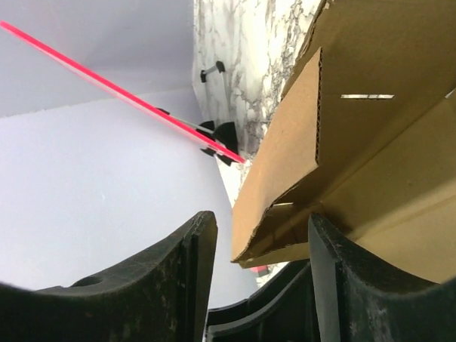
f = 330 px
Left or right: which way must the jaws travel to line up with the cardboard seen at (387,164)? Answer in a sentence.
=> Pretty sure it's right.
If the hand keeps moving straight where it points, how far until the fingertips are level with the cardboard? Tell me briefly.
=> About 0.069 m.
